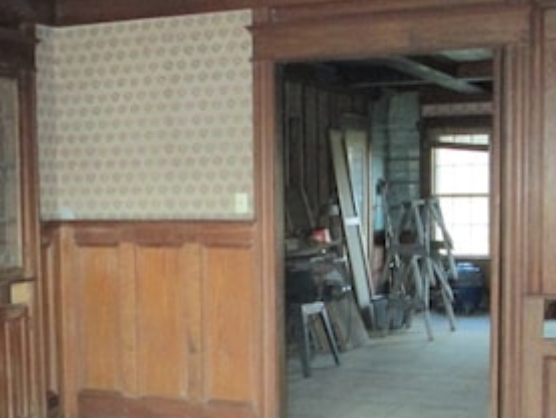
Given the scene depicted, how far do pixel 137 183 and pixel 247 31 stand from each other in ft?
3.79

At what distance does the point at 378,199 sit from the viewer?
12064mm

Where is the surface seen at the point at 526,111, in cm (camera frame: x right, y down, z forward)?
(127, -49, 554)

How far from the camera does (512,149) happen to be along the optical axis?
5547 mm

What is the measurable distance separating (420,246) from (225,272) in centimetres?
525

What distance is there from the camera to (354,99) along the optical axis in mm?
11631

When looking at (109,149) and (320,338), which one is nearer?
(109,149)

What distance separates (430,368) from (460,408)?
1556 mm

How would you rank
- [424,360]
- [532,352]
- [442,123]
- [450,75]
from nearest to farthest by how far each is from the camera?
1. [532,352]
2. [424,360]
3. [450,75]
4. [442,123]

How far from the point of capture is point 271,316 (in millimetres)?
6101

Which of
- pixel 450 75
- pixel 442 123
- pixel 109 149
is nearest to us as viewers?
pixel 109 149

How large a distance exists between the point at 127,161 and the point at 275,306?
1304mm

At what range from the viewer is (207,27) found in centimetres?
620

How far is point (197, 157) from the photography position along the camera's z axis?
625 cm

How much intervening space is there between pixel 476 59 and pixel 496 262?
5.70 m

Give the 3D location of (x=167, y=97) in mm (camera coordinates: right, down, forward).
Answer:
(-673, -676, 6317)

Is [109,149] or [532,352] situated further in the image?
[109,149]

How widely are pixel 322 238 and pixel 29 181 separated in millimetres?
3981

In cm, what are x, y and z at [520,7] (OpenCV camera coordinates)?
(123, -102, 553)

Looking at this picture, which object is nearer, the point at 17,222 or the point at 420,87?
the point at 17,222

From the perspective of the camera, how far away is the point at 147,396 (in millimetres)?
6410

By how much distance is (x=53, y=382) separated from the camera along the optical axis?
6478 mm

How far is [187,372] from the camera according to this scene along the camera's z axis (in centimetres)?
632
